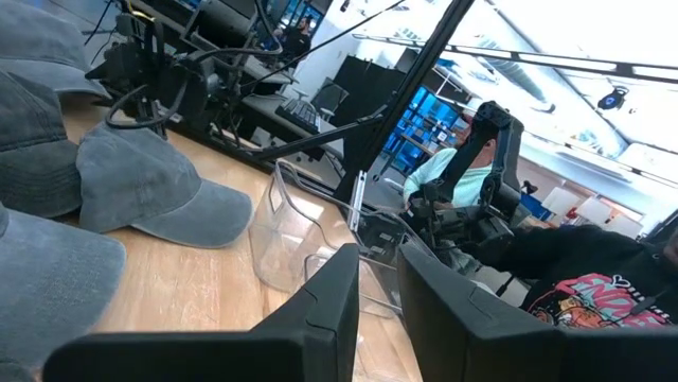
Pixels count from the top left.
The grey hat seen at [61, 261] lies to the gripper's left.
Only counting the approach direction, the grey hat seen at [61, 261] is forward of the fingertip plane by 10.8 cm.
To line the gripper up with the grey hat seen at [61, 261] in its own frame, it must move 6.9 cm down.
